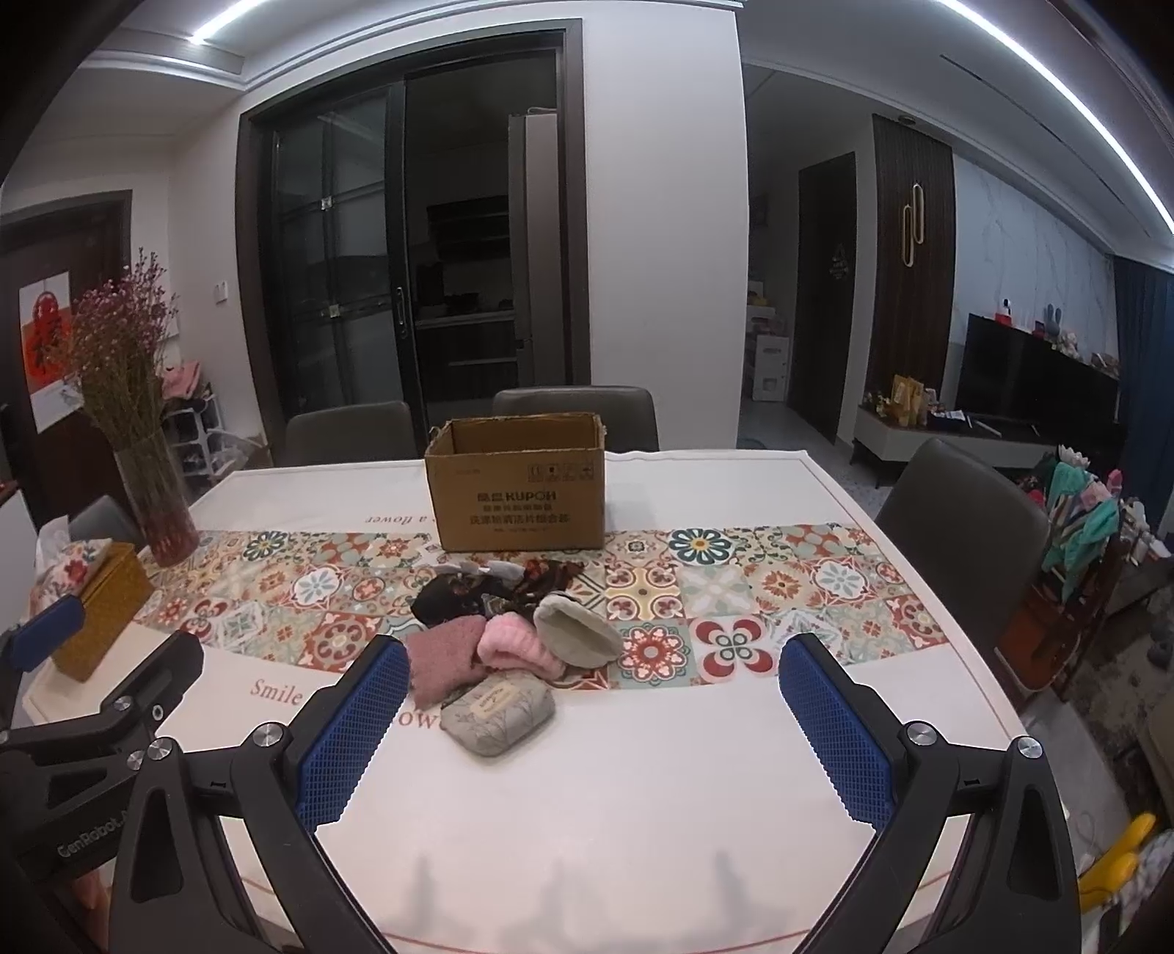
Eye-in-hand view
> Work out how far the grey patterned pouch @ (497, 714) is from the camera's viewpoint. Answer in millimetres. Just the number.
357
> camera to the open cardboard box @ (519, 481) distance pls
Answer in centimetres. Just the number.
56.0
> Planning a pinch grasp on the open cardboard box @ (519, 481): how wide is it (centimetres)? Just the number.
23.0
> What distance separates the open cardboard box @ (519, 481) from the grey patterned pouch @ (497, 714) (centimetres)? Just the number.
29.2
